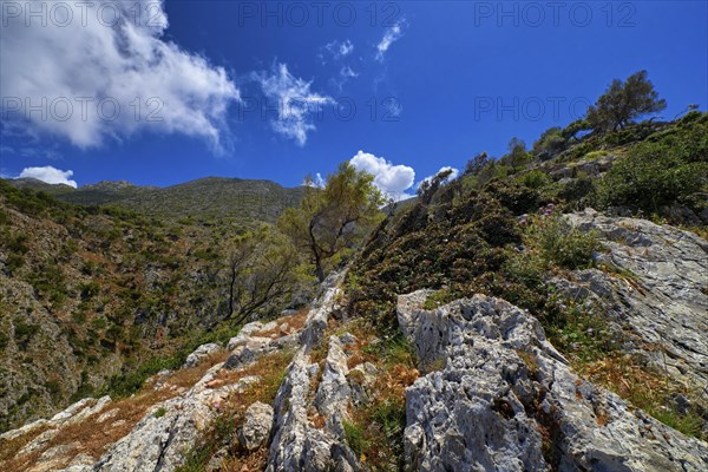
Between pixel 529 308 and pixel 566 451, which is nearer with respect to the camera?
pixel 566 451

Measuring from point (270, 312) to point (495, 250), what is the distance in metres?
21.2

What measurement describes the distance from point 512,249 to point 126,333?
34.2 m

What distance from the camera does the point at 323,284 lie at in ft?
62.2

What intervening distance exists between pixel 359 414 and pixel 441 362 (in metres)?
1.86

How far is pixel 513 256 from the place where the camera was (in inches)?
317

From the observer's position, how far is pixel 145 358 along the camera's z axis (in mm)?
27500

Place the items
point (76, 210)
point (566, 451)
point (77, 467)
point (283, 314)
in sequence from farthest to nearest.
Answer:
point (76, 210) → point (283, 314) → point (77, 467) → point (566, 451)

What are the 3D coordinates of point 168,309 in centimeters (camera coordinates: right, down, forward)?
(-2137, 848, 3362)

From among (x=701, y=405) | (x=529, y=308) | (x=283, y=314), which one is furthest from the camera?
(x=283, y=314)

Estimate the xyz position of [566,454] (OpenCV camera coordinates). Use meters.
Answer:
(2.52, 2.59, 3.47)

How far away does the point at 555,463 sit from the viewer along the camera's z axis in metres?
3.52

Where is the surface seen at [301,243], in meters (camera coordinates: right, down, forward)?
(-4.92, 0.72, 27.39)

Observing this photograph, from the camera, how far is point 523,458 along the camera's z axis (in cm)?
362

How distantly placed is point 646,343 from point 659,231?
4.40 meters

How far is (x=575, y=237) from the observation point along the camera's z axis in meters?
7.80

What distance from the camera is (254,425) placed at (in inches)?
247

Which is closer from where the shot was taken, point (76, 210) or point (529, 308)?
point (529, 308)

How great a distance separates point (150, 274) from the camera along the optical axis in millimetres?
36500

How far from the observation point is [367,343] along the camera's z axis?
7.79 meters

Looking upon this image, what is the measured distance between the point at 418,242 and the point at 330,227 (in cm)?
1554

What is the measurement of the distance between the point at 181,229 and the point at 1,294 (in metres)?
26.7

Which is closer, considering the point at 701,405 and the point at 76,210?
the point at 701,405
